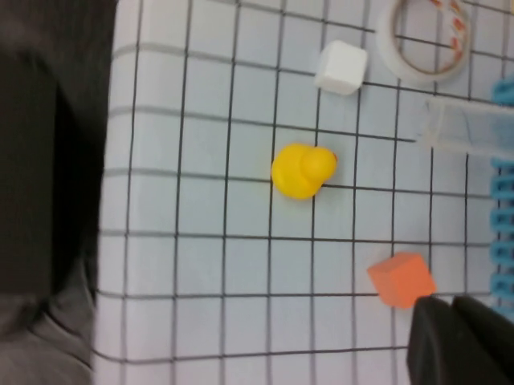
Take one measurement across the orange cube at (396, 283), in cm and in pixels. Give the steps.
Real size ≈ 5.6 cm
Edges: (378, 293), (427, 268)
Size in pixels = √((427 − 378)² + (293 − 268)²) = 55 px
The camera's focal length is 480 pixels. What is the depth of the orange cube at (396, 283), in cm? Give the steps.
Distance from the camera = focal length × real size ÷ size in pixels = 480 × 5.6 ÷ 55 = 48.9 cm
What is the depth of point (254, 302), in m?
0.47
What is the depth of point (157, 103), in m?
0.45
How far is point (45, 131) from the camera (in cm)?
108.1
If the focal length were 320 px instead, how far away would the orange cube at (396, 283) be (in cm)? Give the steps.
Distance from the camera = focal length × real size ÷ size in pixels = 320 × 5.6 ÷ 55 = 32.6 cm
